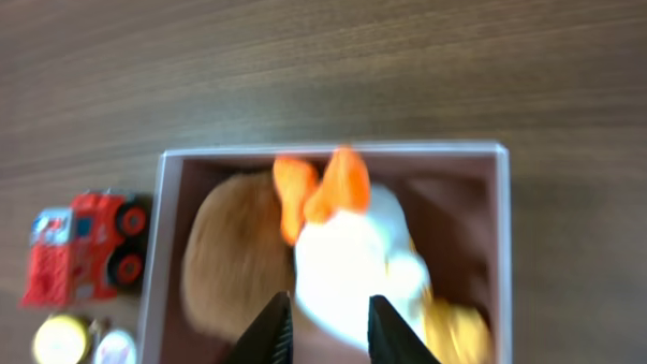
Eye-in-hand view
Q: How far to the side of the end effector does the brown plush lie? Report lengths in inches. Use a full sentence.
A: The horizontal offset in the image from the tool tip to the brown plush is 2.2 in to the left.
Q: If you want to line up with the red toy fire truck, is it a left or a right move? Use a full sentence.
A: Compared with the jaws, the red toy fire truck is off to the left.
Q: Tell me whether the container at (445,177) is left or right of the end effector. Use a full sentence.
A: The side of the gripper that the container is on is the right.
Q: What's the approach-axis offset to the container from the fingertips? Report lengths in inches. Use a full sentence.
A: In the gripper's forward direction, the gap from the tips to the container measures 5.9 in.
Q: Moving forward 1 in along where it's aimed, does the hand stay short of the brown plush?
A: yes
